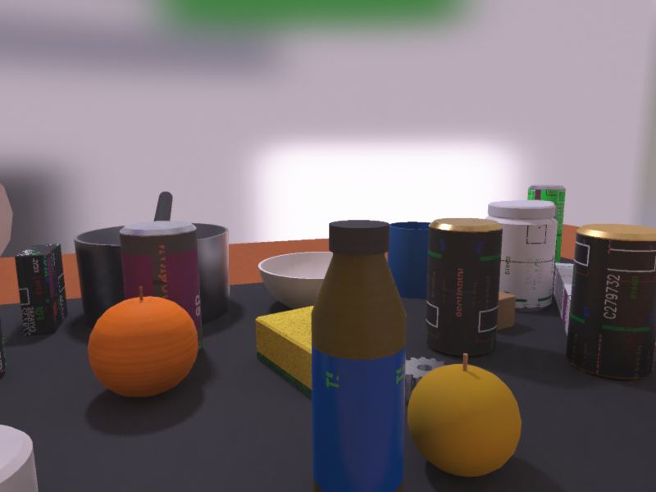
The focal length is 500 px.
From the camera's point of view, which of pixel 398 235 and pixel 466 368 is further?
pixel 398 235

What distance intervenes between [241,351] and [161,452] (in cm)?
16.6

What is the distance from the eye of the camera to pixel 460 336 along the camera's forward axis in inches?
17.82

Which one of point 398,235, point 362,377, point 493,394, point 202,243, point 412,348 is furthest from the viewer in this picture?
point 398,235

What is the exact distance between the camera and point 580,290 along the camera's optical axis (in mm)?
420

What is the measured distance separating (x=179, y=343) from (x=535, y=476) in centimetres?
25.2

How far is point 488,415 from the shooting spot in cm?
26.9

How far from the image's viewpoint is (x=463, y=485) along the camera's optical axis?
28.4cm

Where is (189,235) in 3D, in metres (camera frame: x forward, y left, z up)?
(0.445, 0.122, 0.009)

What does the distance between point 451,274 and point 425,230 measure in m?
0.192

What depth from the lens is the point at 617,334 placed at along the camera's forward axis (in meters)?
0.402

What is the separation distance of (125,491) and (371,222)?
0.665 feet

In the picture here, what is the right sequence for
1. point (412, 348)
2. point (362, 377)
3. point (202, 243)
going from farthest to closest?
point (202, 243) > point (412, 348) > point (362, 377)

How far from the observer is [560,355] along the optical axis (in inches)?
18.29

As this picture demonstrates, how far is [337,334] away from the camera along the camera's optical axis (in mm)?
236

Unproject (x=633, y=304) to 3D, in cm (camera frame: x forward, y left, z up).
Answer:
(39.5, -24.0, -4.6)

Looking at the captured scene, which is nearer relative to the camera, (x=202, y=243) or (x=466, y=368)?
(x=466, y=368)

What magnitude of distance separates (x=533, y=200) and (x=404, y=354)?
22.64 inches

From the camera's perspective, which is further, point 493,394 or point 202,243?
point 202,243

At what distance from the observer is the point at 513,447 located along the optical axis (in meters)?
0.277

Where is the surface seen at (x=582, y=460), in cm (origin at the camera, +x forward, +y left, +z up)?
(30.6, -15.5, -13.1)

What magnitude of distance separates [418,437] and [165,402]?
0.200m

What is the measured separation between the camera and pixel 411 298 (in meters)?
0.649
